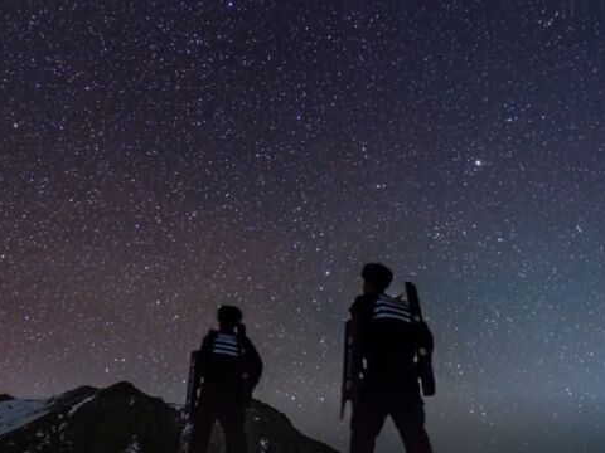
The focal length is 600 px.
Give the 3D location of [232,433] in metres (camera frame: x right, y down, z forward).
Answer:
(-0.82, 2.46, 7.12)

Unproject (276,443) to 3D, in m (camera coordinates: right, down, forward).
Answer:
(-2.03, 17.28, 47.66)

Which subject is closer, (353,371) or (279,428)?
(353,371)

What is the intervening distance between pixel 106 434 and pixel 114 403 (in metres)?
5.56

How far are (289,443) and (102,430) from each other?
15375mm

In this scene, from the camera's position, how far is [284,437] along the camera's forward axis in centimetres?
4927

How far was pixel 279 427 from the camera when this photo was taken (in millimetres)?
51975

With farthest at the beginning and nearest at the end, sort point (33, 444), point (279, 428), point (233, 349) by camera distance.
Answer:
1. point (279, 428)
2. point (33, 444)
3. point (233, 349)

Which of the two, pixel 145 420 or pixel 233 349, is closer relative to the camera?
pixel 233 349

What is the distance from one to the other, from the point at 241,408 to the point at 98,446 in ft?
147

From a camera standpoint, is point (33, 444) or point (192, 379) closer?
point (192, 379)

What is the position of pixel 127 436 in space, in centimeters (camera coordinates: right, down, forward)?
(-1417, 1712, 4920)

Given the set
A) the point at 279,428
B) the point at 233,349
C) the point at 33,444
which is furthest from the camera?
the point at 279,428

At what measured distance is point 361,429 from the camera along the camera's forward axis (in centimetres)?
460

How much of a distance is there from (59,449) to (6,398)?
12.2m

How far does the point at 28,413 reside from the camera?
155 feet

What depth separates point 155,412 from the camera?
178ft

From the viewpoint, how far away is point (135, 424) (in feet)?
169

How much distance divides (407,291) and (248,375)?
3034mm

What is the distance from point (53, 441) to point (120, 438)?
17.0 feet

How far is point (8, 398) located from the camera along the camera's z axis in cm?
5256

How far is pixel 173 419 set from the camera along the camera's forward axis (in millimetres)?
54921

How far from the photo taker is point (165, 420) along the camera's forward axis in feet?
175
